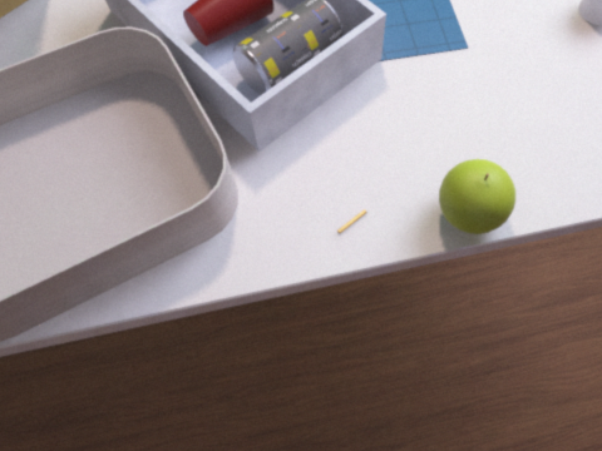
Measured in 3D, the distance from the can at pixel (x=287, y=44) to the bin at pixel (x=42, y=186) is 31.1 centimetres.
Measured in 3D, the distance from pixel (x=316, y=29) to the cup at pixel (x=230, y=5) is 11.0 centimetres.
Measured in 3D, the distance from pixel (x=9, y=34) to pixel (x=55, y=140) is 18.7 centimetres.
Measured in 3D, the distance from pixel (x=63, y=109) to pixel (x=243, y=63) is 22.3 centimetres.
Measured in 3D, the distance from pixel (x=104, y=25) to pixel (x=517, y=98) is 53.2 centimetres.
